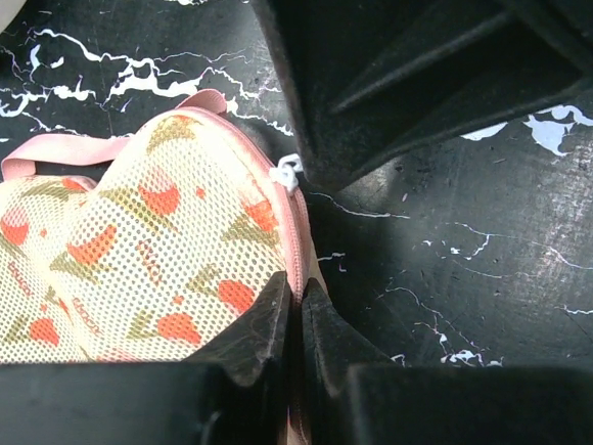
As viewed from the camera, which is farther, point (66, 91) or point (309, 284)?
point (66, 91)

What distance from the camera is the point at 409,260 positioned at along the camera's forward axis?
0.733ft

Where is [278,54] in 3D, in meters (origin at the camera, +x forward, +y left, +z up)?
(0.086, 0.003, 0.032)

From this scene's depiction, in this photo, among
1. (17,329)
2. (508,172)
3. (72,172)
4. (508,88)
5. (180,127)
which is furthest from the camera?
(72,172)

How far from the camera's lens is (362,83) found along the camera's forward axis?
0.314ft

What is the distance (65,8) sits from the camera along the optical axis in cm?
29.0

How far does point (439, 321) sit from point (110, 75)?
24.3 centimetres

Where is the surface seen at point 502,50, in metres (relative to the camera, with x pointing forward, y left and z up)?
(0.087, -0.041, 0.034)

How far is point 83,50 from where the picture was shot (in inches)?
11.24

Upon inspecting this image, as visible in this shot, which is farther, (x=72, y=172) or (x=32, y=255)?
(x=72, y=172)

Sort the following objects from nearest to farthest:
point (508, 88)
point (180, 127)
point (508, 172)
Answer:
point (508, 88), point (180, 127), point (508, 172)

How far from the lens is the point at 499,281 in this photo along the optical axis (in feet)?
0.69

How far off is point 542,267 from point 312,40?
171 mm

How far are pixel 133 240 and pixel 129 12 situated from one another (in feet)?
0.53

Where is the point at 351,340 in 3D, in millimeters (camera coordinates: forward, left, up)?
(90, -11, -24)

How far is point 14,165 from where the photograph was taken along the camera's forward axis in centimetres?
29.7

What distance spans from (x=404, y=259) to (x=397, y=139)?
0.401 feet

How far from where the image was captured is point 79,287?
209 mm

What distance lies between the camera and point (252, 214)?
0.576 feet

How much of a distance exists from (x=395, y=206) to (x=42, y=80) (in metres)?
0.25

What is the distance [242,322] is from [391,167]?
0.15 meters

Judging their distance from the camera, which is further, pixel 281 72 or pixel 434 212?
pixel 434 212

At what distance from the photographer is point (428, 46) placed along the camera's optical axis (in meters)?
0.08
